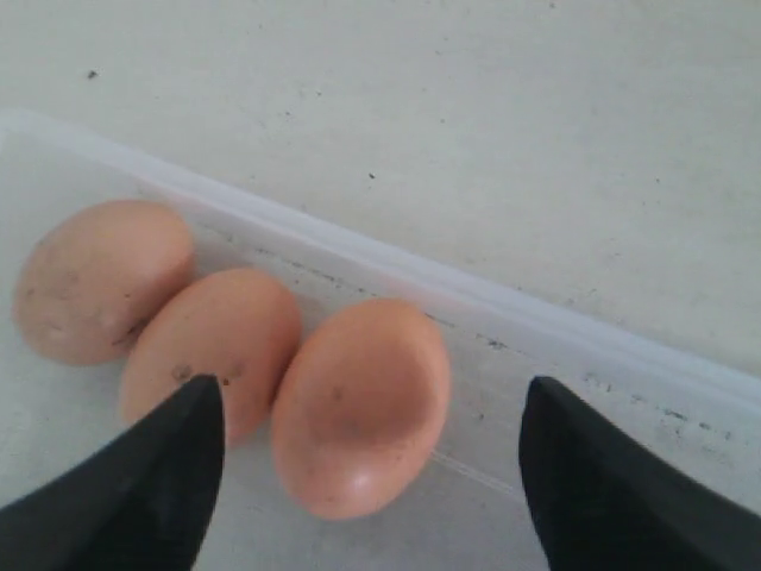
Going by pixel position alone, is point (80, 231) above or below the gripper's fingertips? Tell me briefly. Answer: Point (80, 231) appears above the gripper's fingertips in the image.
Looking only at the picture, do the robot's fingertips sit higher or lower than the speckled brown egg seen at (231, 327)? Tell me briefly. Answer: In the picture, the robot's fingertips appear lower than the speckled brown egg seen at (231, 327).
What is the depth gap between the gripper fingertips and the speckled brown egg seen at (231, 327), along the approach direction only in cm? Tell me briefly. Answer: Still 3.8 centimetres.
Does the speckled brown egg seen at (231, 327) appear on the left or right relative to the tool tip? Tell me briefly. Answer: Going by the photo, left.
